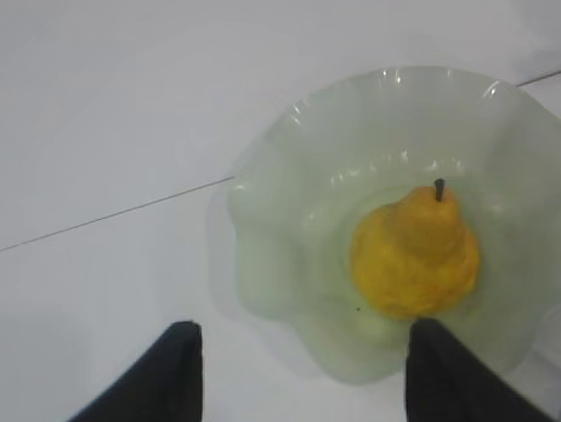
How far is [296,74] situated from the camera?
504 mm

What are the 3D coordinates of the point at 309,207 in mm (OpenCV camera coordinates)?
(20, -3, 415)

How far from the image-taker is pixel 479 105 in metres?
0.393

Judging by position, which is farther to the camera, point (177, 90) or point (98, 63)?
point (98, 63)

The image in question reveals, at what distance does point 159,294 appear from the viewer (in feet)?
1.365

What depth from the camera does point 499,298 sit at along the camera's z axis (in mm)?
351

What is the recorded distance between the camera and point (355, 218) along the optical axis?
16.17 inches

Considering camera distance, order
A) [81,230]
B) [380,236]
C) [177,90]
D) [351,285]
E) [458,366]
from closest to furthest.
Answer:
[458,366] → [380,236] → [351,285] → [81,230] → [177,90]

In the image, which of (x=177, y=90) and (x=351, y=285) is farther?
(x=177, y=90)

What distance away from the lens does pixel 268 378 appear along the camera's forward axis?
368mm

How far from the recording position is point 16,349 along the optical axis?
416 mm

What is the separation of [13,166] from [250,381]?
0.950ft

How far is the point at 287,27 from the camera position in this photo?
539 mm

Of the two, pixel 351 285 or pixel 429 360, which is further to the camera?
pixel 351 285

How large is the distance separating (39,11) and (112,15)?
0.089m

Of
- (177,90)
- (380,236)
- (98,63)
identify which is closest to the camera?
(380,236)

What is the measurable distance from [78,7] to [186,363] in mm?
598

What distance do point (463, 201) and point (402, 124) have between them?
0.068 metres

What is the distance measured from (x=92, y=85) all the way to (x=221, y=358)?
29.9 centimetres

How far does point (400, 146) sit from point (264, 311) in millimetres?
163

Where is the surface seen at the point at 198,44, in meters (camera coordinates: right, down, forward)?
(-0.075, -0.153, 0.551)

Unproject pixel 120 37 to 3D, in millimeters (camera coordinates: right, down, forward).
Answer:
(-154, -167, 580)

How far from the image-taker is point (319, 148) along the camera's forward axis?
0.416 metres
